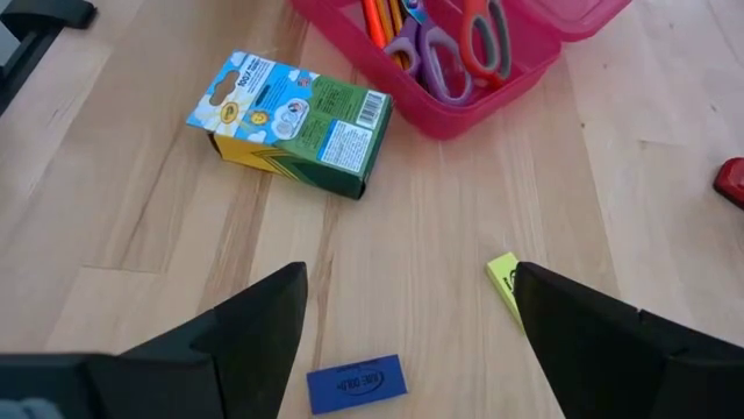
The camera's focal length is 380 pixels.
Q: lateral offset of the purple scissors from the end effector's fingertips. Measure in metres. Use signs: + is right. 0.03
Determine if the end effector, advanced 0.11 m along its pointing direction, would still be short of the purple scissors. Yes.
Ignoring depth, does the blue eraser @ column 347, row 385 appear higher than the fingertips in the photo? No.
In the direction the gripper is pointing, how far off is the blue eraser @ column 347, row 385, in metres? 0.05
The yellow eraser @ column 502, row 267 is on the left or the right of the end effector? right
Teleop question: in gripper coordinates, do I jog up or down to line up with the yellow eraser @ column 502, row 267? down
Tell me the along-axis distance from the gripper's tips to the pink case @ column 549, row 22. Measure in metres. 0.24
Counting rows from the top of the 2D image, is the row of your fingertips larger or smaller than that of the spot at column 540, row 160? Larger.
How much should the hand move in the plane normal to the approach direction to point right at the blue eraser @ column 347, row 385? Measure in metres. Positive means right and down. [-0.02, 0.10]
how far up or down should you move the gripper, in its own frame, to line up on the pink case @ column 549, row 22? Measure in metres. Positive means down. -0.09
